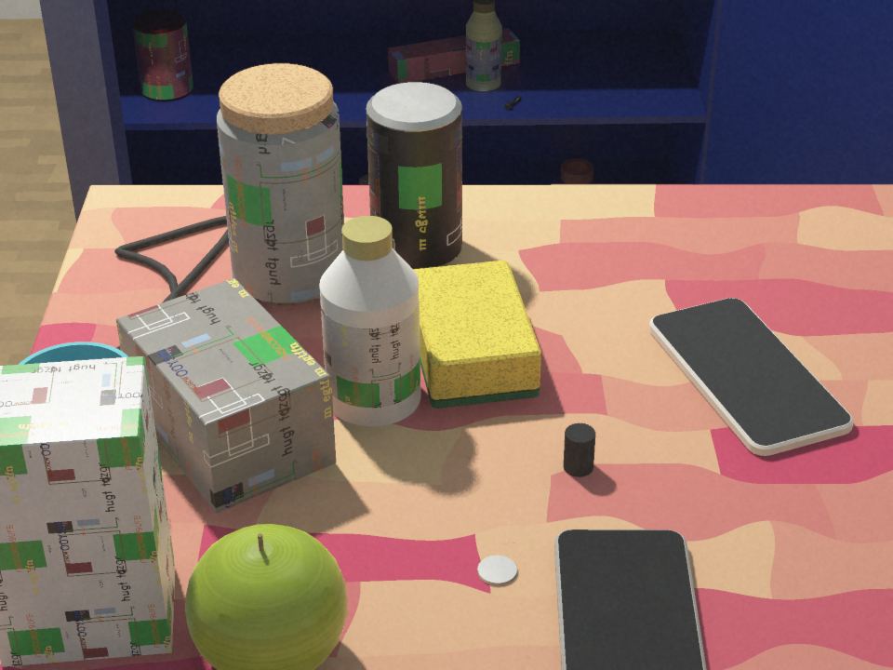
**Depth comparison between the cap at pixel [579, 449] and the surface at [585, 254]: which is farther?**
the surface at [585, 254]

**What's the camera's distance to the box at pixel [82, 515]?**
80.9 centimetres

**Next: depth of the surface at [848, 131] minus depth of the surface at [823, 342].**
84.7 centimetres

**Can you tell me which is farther away, the coin at pixel [497, 569] or the surface at [92, 116]?**
the surface at [92, 116]

**Give me the depth of the bottle at pixel [371, 327].**
98.1 centimetres

**dist the surface at [585, 254] to the surface at [92, 116]?**
90.1 centimetres

